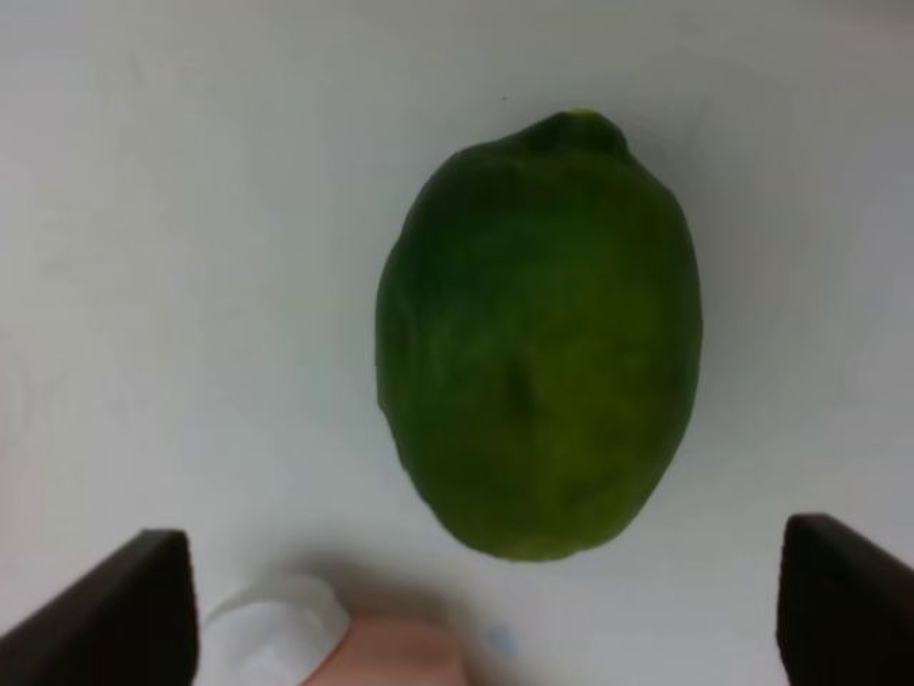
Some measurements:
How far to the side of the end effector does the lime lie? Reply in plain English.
The side offset from the fingertips to the lime works out to 0.012 m to the right.

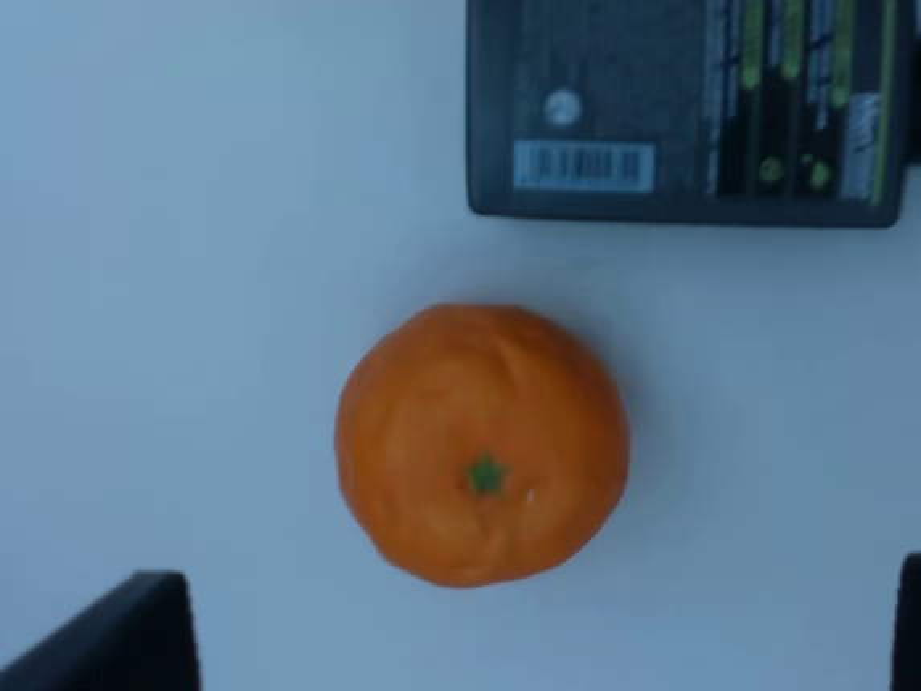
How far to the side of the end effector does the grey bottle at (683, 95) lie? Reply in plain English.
The side offset from the fingertips to the grey bottle at (683, 95) works out to 0.037 m to the right.

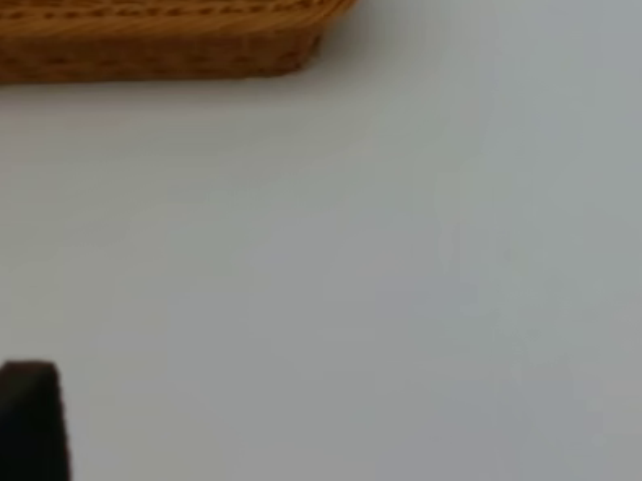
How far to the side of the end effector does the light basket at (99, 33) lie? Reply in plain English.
The side offset from the fingertips to the light basket works out to 0.137 m to the left.

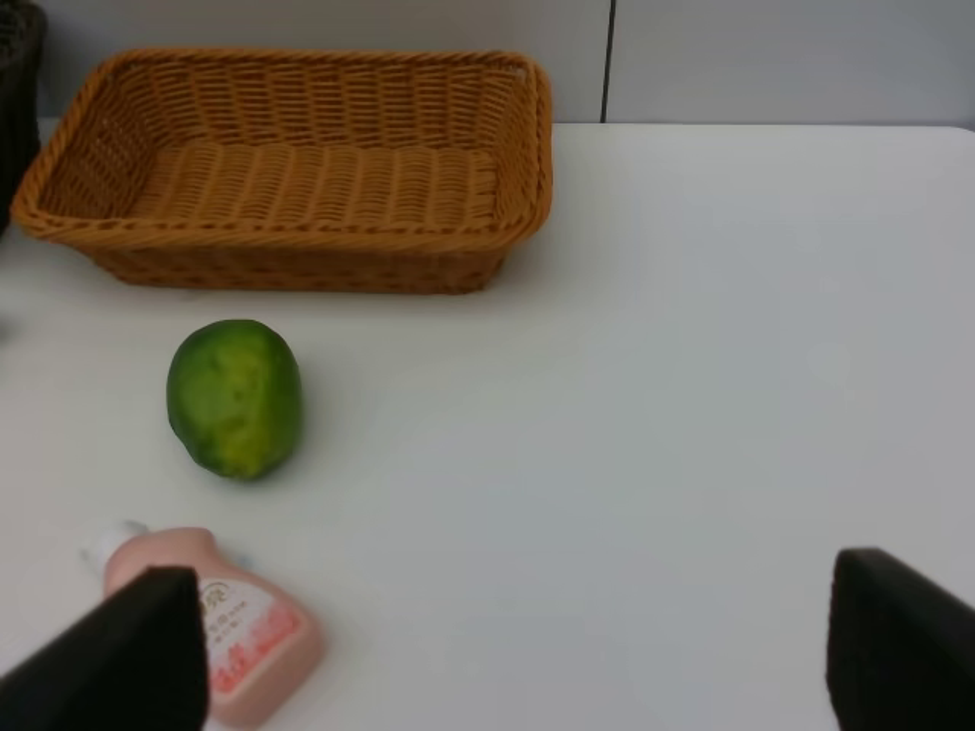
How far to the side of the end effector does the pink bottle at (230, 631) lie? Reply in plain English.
The side offset from the fingertips to the pink bottle at (230, 631) works out to 0.099 m to the left.

